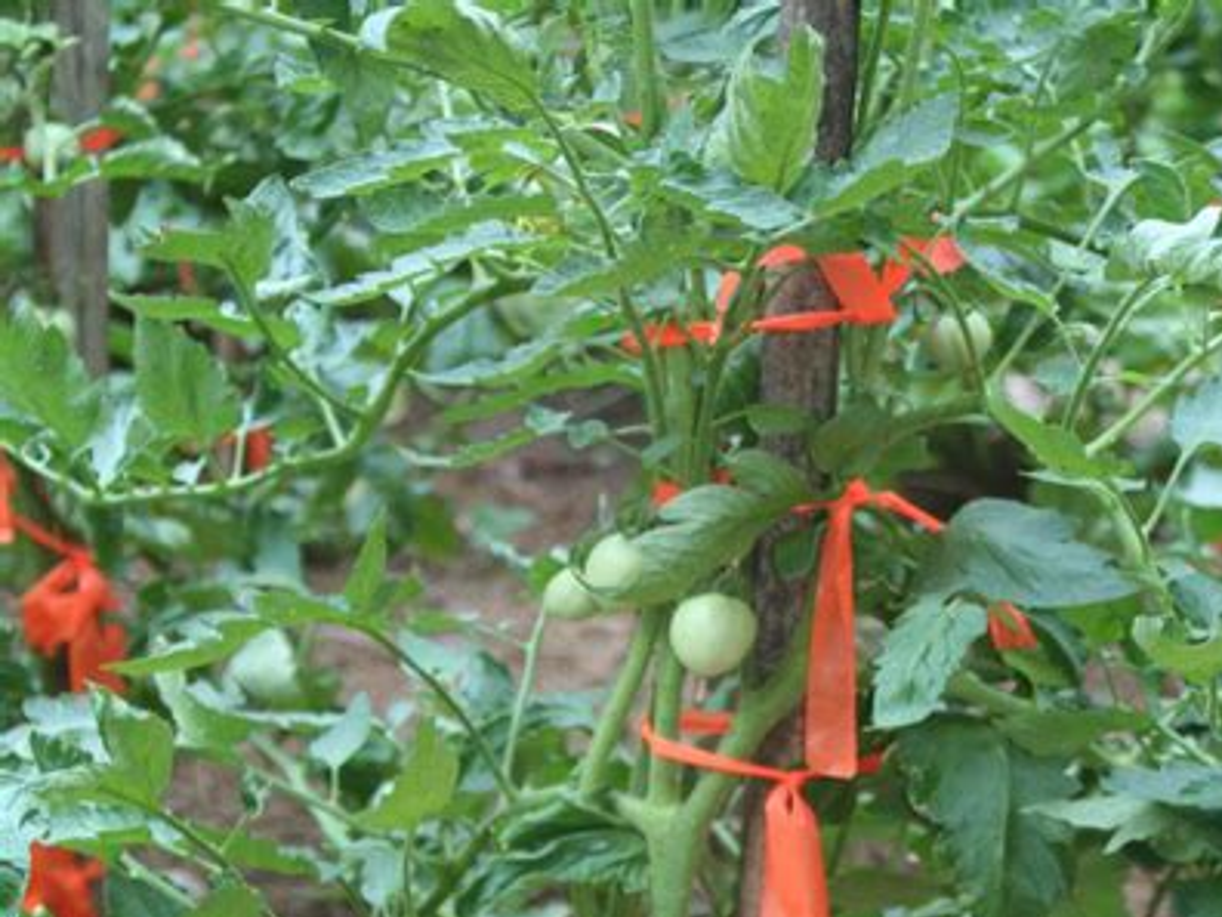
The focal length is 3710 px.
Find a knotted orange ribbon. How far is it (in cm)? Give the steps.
Position in the image: (840, 631)
Edges: (819, 776), (862, 483)
Apparent span = sqrt((862 - 819)**2 + (776 - 483)**2) = 296 px
Actual span ~ 13.7 cm
Depth = focal length * actual span / apparent span = 3710 * 13.7 / 296 = 171.7 cm
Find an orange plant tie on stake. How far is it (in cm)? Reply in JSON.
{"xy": [782, 853], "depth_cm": 173.5}
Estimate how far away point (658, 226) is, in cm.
156.5
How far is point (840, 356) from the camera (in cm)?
177.6
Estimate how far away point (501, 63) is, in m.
1.50
